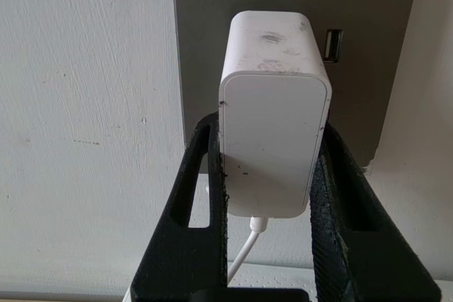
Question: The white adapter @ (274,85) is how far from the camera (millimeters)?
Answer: Around 94 mm.

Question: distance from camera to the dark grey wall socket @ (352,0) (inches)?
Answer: The dark grey wall socket @ (352,0) sits about 5.0 in away.

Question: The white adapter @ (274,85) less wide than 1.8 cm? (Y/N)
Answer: N

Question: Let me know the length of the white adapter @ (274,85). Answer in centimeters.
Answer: Somewhere around 7.3 cm.

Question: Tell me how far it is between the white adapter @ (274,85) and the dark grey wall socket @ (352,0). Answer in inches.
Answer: Just about 2.3 in.

